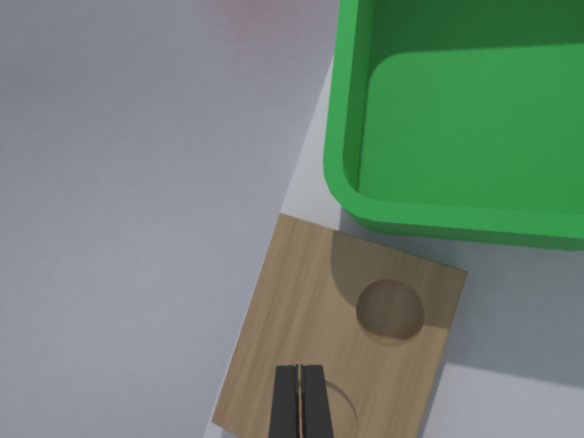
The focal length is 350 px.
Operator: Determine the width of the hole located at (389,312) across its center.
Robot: 3.0 cm
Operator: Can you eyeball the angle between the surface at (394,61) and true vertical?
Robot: 90 deg
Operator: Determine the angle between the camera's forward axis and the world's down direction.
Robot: 17 deg
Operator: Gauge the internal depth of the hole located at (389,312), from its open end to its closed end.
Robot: 0.9 cm
